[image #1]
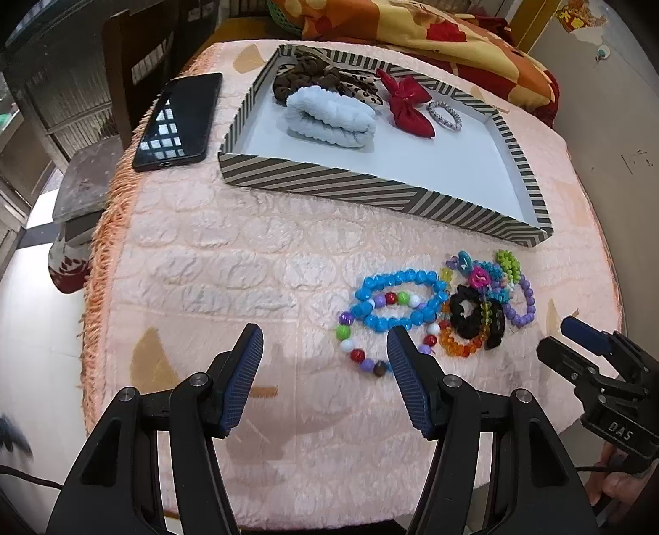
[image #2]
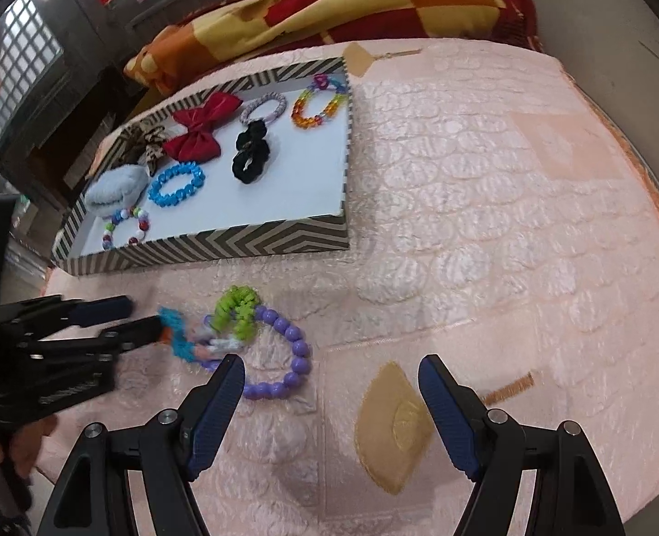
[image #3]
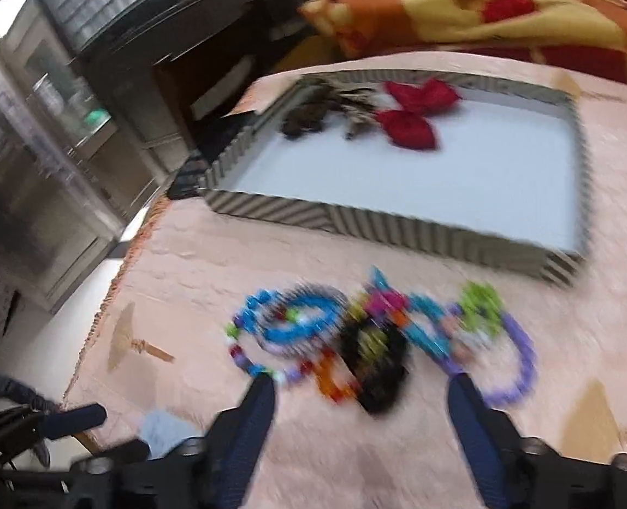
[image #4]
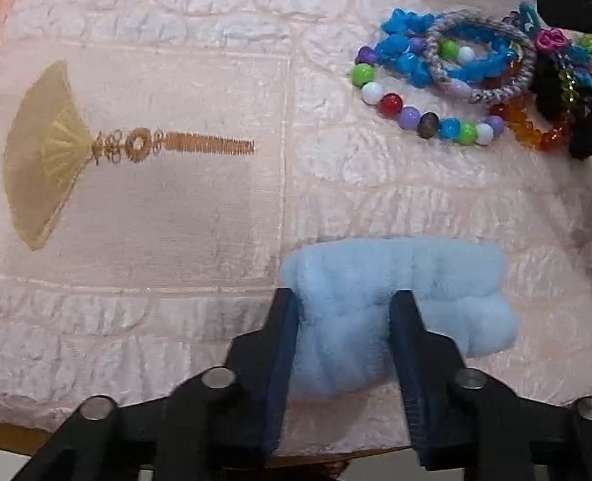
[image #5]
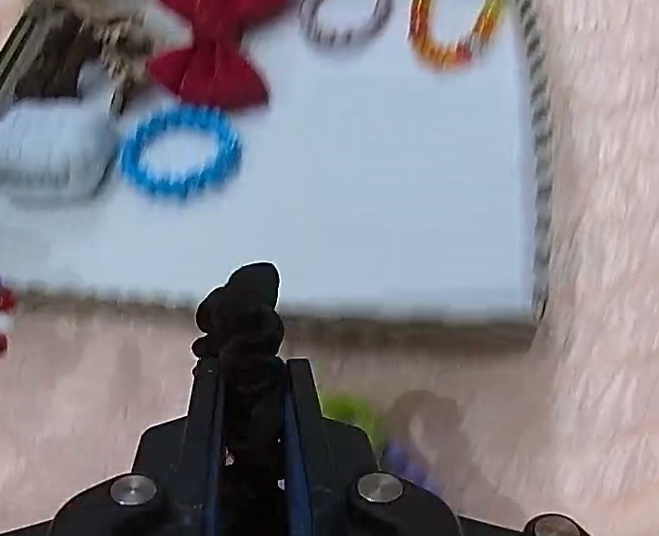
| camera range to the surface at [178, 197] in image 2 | 0.22m |
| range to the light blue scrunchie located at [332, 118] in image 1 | 0.20m |
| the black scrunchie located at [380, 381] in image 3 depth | 0.17m |
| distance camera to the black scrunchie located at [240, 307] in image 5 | 0.12m |
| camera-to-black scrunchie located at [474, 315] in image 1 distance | 0.18m |
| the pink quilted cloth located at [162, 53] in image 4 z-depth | 0.15m |
